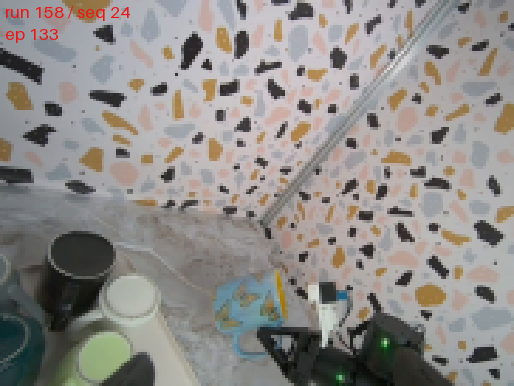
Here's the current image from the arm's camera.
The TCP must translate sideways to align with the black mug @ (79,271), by 25.6 cm to the left.
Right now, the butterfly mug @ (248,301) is 29.7 cm from the gripper tips.
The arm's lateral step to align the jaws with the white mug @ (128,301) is 21.0 cm to the left.
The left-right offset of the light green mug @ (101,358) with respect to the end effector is 19.4 cm to the left.
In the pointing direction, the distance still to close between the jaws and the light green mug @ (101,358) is 11.8 cm.
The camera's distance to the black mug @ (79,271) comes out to 31.7 cm.
